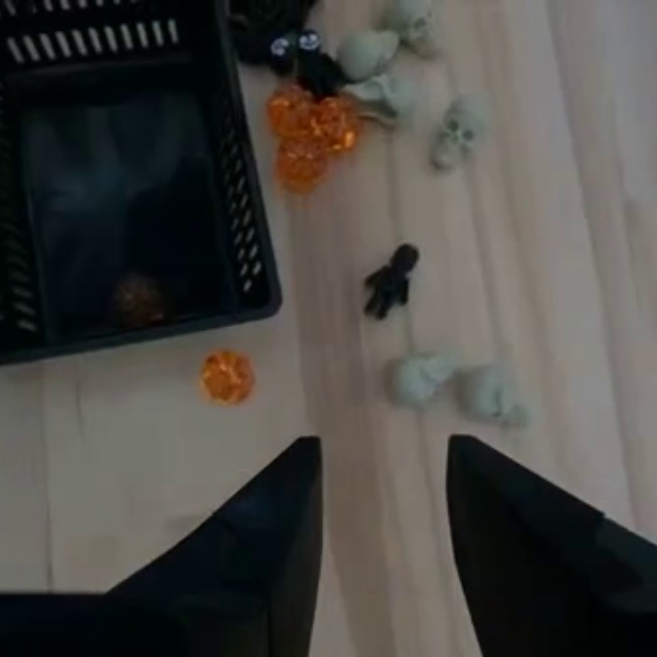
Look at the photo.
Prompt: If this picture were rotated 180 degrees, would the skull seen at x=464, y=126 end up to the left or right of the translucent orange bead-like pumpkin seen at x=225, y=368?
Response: left

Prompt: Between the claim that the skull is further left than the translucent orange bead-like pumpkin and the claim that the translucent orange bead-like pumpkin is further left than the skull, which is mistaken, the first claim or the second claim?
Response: the first claim

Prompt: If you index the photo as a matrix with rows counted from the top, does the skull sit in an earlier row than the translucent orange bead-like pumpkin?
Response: yes

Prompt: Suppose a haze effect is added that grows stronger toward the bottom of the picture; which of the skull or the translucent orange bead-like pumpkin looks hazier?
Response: the translucent orange bead-like pumpkin

